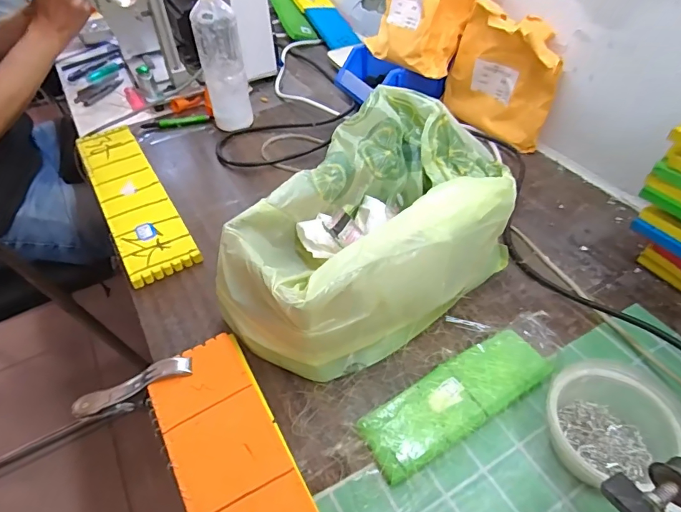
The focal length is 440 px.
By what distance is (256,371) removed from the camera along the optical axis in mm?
422

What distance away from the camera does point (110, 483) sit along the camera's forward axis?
0.967 meters

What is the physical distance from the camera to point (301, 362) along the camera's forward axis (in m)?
0.390

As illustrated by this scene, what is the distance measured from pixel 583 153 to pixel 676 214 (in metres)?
0.210

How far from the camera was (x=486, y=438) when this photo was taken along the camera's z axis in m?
0.371

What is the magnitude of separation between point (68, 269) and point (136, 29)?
1.555ft

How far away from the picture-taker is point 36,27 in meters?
0.739

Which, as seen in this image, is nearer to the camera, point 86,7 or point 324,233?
point 324,233

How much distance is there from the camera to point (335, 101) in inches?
31.52

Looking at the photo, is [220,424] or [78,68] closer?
[220,424]

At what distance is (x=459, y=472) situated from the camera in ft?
1.161

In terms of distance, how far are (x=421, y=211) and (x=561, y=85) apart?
13.58 inches

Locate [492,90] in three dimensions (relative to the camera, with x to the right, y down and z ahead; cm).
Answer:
(22.4, -24.3, 64.6)

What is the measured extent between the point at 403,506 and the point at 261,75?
0.727 metres

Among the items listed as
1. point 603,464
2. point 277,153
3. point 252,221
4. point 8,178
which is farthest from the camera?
point 8,178

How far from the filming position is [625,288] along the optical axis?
47.2cm

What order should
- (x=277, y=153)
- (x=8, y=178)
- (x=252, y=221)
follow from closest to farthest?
(x=252, y=221) < (x=277, y=153) < (x=8, y=178)

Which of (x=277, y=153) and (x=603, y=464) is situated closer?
(x=603, y=464)

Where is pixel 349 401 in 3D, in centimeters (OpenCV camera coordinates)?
(0.8, 13.2, 39.9)

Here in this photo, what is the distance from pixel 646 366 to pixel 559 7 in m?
0.443

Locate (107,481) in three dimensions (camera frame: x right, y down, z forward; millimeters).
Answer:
(-512, 494, 968)

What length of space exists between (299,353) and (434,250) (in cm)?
14.9

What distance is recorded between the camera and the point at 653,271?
484mm
